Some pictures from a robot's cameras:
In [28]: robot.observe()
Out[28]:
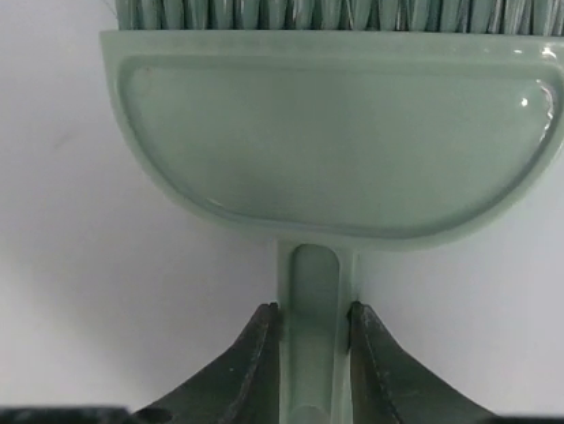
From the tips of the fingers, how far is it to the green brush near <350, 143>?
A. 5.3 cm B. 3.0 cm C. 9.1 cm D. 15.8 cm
A
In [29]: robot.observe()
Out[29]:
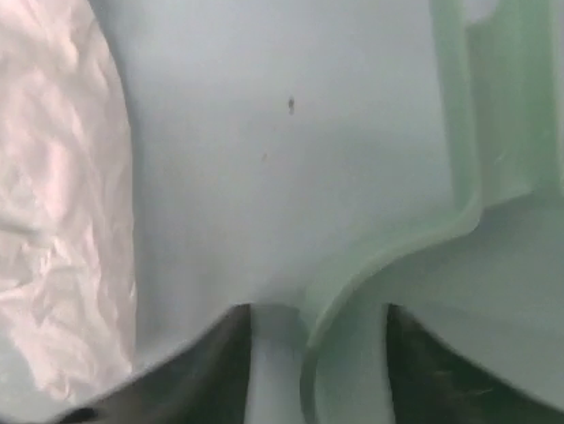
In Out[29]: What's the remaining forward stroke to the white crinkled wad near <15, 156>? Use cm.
1.8 cm
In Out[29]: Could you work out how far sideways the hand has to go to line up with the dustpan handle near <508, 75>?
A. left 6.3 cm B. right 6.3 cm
B
